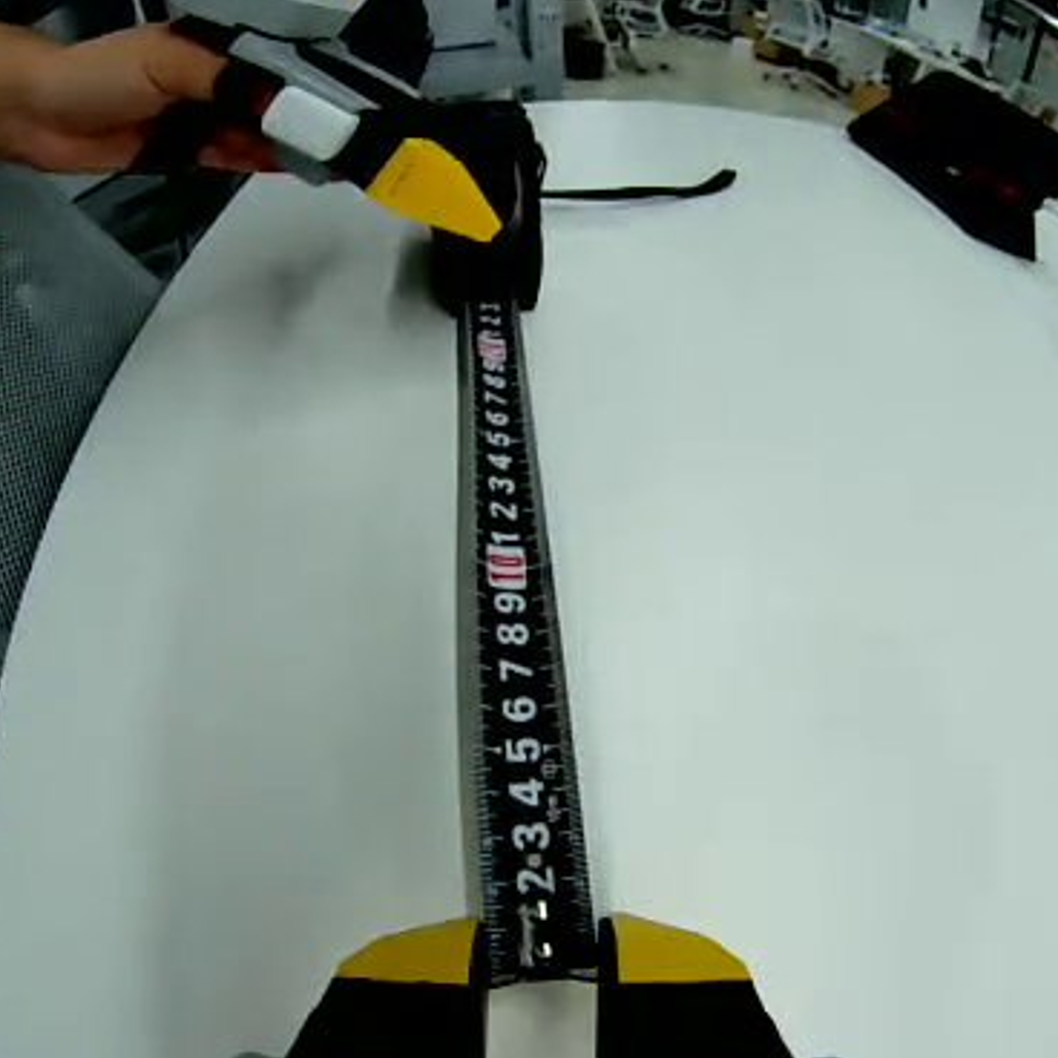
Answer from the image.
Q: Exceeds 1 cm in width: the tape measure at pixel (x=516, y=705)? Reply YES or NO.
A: YES
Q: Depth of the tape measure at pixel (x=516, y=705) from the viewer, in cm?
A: 13.4
